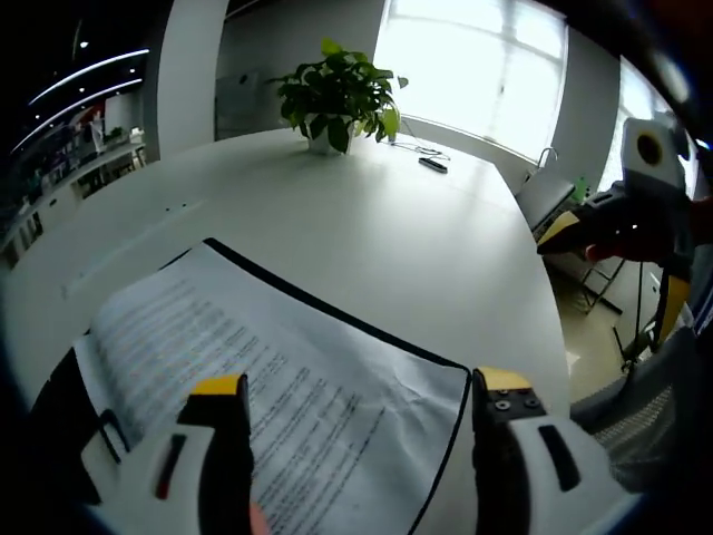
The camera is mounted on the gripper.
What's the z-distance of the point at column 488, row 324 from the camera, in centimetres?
Somewhere near 20.7cm.
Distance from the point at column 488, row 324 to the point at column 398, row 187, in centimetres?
roughly 35.3cm
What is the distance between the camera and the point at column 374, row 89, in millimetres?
It's about 517mm away.
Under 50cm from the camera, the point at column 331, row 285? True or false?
true
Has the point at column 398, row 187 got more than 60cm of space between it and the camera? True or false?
false
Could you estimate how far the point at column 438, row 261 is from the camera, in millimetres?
The depth is 279mm.
